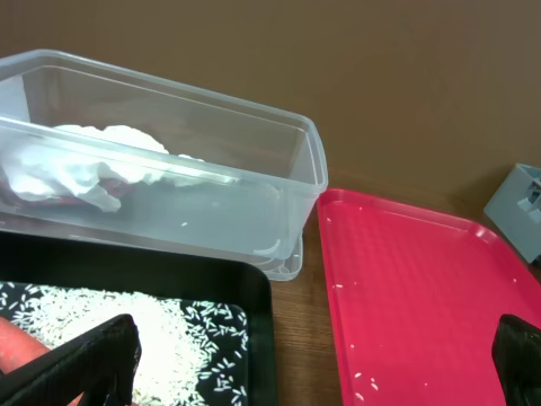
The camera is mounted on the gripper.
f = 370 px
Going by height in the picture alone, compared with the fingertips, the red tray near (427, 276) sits higher.
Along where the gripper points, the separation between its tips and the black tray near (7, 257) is 144mm.
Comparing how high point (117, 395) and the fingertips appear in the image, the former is lower.
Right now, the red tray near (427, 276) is 371mm from the gripper tips.
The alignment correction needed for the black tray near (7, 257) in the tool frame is 223mm to the left and 76mm down.
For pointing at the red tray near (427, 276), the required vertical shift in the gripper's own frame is down.
